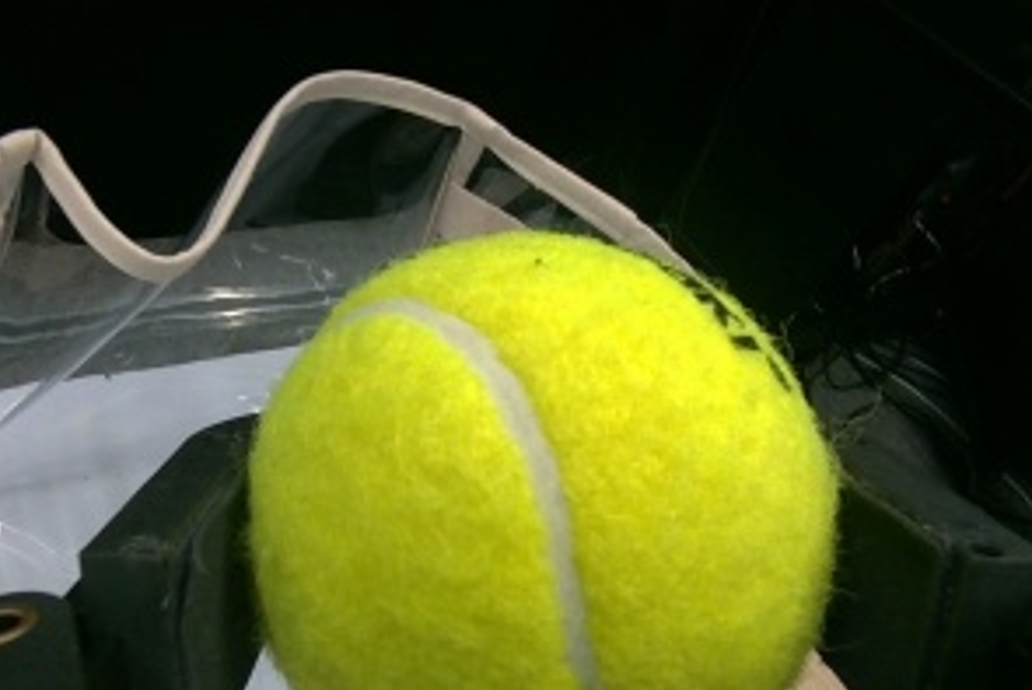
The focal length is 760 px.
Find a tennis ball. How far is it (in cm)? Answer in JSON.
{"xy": [547, 478], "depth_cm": 6.3}
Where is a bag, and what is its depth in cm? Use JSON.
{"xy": [78, 436], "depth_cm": 39.7}
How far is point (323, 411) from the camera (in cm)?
7.3
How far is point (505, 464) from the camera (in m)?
0.063
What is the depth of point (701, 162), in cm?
137.4
